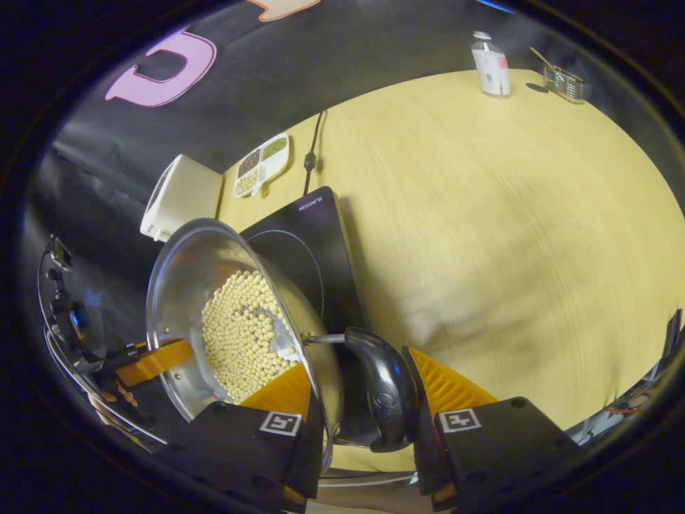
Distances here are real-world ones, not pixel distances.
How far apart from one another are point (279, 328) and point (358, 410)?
0.115 meters

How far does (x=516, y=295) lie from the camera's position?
0.577 feet

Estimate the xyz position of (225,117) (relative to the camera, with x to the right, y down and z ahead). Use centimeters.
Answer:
(-27.6, -35.7, 37.5)

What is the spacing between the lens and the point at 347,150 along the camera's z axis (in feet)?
1.160

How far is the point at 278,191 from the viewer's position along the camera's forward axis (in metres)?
0.393

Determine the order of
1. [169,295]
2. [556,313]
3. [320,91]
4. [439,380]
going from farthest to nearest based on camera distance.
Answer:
[320,91]
[169,295]
[556,313]
[439,380]

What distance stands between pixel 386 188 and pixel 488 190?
0.133 meters

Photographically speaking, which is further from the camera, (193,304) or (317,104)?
(317,104)

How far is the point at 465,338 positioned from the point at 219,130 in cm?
63.9

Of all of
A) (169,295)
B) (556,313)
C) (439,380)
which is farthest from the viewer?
(169,295)

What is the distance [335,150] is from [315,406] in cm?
40.5

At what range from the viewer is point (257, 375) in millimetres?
200

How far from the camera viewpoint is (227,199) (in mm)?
481

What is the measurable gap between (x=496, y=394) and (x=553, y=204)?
0.251 metres

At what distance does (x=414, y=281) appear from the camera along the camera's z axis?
23.5cm

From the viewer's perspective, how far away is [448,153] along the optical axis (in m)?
0.264

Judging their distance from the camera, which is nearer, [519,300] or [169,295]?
[519,300]

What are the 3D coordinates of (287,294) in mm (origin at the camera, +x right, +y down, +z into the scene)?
(-30, 23, 121)

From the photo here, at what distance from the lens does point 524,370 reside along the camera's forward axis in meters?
0.145

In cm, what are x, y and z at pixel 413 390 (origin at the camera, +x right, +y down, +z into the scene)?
(3.2, 7.2, 8.7)

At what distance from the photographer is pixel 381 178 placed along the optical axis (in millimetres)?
300

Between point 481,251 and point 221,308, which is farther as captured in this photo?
point 221,308

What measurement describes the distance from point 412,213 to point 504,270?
131 mm
